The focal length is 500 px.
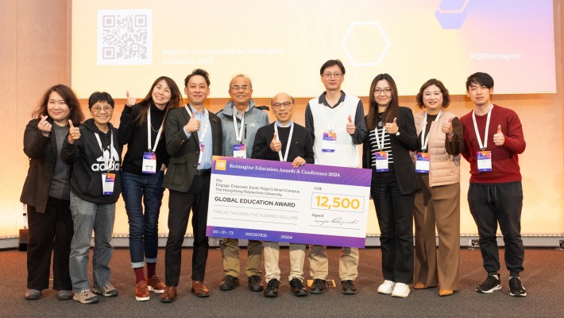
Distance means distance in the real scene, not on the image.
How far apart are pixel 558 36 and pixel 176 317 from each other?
529 cm

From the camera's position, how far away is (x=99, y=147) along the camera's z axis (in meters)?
3.57

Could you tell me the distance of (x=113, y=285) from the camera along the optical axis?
13.4ft

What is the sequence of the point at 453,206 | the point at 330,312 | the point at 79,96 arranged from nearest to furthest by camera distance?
1. the point at 330,312
2. the point at 453,206
3. the point at 79,96

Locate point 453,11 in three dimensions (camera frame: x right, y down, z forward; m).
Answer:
(1.94, -1.67, 5.62)

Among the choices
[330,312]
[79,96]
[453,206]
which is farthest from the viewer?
[79,96]

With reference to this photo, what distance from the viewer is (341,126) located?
3805mm

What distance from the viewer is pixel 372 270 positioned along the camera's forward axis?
15.3 ft

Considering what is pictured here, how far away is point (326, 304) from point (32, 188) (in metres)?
2.25

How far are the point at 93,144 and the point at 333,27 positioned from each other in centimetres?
321

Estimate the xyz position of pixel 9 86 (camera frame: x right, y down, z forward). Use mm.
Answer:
(-3286, -875, 5973)

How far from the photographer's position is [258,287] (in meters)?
3.83

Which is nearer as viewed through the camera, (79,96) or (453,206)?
(453,206)

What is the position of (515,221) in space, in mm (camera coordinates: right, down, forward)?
(1771, 474, 3768)

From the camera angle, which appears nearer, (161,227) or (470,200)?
(470,200)

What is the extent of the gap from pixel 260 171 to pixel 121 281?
1.66 meters

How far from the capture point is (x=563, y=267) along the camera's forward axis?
4.74 m

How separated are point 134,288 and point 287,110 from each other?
1.86 m

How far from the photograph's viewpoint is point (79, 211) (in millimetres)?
3494

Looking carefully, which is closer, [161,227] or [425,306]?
[425,306]

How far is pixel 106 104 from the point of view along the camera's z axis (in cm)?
362

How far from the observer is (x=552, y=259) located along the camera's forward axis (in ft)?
16.9

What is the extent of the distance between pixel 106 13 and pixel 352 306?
4.39 metres
